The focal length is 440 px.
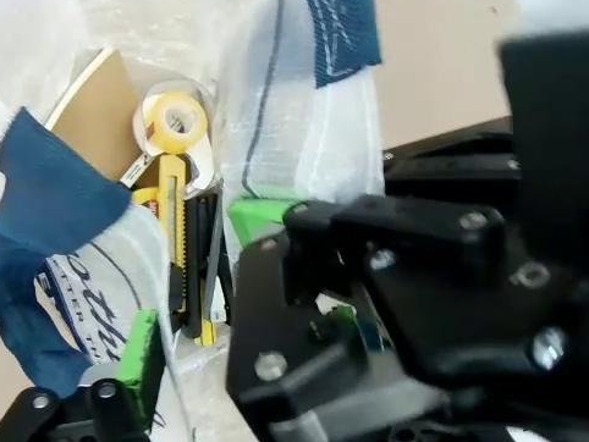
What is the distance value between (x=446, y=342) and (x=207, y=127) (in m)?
0.331

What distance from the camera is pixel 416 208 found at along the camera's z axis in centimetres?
9.5

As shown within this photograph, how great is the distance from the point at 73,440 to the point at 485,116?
0.568m

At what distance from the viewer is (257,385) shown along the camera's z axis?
0.238ft

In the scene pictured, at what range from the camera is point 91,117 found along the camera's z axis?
0.335 meters

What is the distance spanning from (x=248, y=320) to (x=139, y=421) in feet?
0.117

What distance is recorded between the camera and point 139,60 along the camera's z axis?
34.4cm

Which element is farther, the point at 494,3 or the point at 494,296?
the point at 494,3

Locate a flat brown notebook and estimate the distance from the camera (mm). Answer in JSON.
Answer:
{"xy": [94, 109], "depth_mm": 335}

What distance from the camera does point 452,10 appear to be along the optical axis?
490mm

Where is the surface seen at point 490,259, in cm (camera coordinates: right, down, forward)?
(3.8, 0.7, 8.0)

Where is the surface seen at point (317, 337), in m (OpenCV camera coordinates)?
(0.004, 0.022, 0.080)

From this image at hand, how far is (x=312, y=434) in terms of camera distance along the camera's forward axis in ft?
0.238

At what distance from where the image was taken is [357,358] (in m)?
0.078

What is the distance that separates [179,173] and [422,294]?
30.0 cm

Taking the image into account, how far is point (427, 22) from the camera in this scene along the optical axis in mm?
474

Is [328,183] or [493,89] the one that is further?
[493,89]

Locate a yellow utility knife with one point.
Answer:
(180, 261)

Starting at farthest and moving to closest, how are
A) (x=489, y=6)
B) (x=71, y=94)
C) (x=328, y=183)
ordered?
1. (x=489, y=6)
2. (x=71, y=94)
3. (x=328, y=183)
